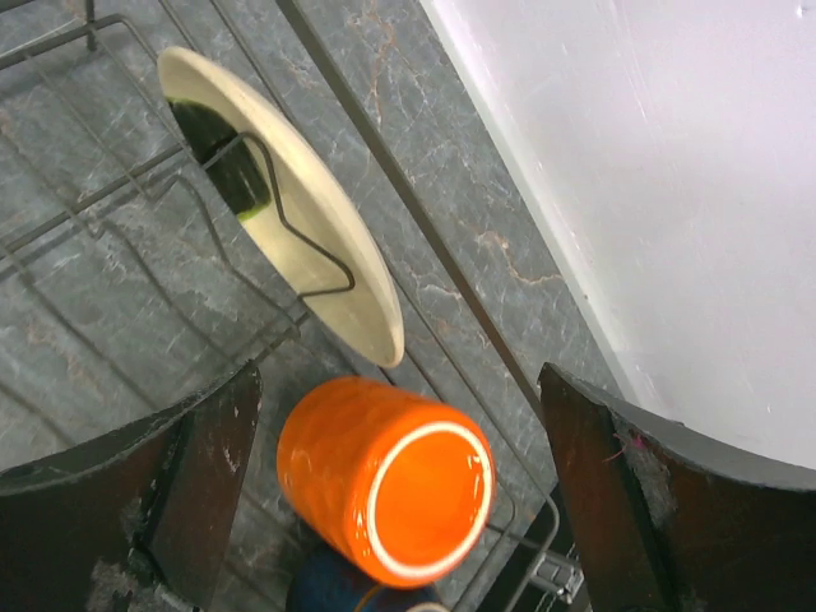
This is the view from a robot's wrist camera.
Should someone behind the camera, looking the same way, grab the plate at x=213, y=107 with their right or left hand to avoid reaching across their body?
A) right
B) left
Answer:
B
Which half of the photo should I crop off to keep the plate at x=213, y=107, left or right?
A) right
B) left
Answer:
A
